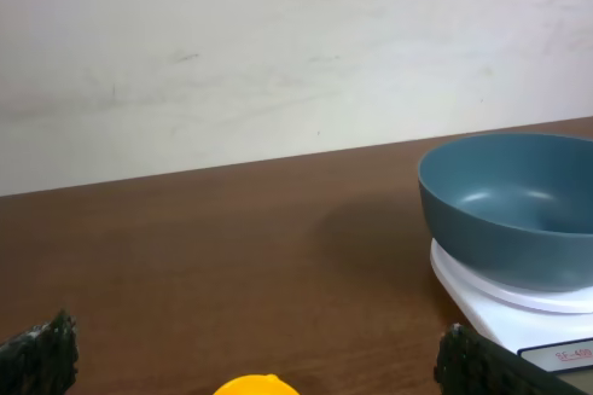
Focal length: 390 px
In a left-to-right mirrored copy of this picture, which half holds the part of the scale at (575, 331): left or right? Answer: left
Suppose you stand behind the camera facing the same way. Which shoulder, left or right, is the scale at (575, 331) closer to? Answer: right
